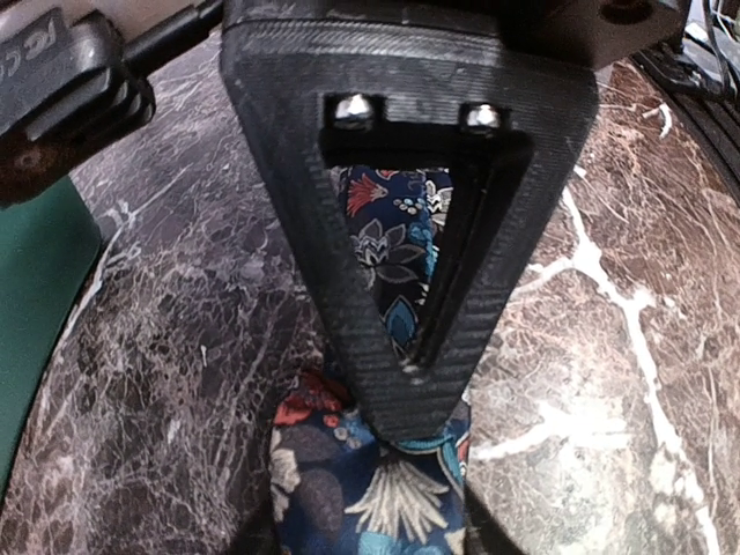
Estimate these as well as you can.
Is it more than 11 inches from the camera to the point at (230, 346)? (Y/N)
N
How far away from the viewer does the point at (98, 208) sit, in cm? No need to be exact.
approximately 20 centimetres
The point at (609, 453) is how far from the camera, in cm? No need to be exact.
approximately 10 centimetres
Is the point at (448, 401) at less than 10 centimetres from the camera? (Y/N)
Y
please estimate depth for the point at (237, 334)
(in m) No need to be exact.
approximately 0.14 metres
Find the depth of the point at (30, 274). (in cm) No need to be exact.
approximately 12 centimetres
